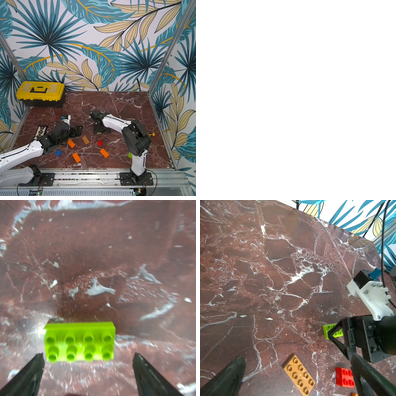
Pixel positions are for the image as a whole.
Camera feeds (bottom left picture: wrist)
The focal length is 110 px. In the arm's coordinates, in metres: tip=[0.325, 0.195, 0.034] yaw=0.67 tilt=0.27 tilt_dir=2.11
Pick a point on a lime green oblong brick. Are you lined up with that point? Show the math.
Lime green oblong brick: pixel (79, 341)
Going straight down, the gripper lands at: (88, 357)
Error right in the picture ≈ -0.008 m
Error up in the picture ≈ 0.014 m
Picture right, in the arm's axes = (cos(yaw), sin(yaw)) = (cos(0.67), sin(0.67)) = (0.784, 0.621)
Picture up, in the arm's axes = (-sin(yaw), cos(yaw)) = (-0.621, 0.784)
Move = error right × picture right + error up × picture up = -0.008 × (0.784, 0.621) + 0.014 × (-0.621, 0.784) = (-0.015, 0.006) m
Target = tip + move = (0.325, 0.195) + (-0.015, 0.006) = (0.310, 0.201) m
Length of the move = √((-0.015)² + 0.006²) = 0.016 m
Lined up (within 0.02 m)? 0.016 < 0.02, so yes
